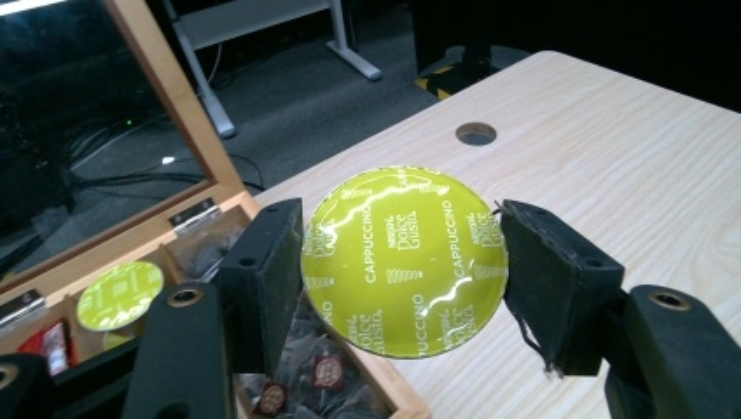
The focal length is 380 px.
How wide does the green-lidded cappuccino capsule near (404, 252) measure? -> approximately 0.045m
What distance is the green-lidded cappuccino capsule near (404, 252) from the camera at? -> approximately 0.083m
